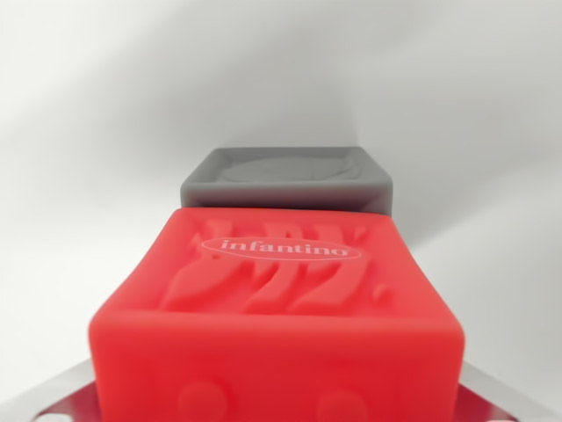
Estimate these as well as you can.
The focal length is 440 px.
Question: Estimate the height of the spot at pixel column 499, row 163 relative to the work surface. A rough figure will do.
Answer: Approximately 0 mm.

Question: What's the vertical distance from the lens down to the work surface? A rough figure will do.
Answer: Approximately 161 mm.

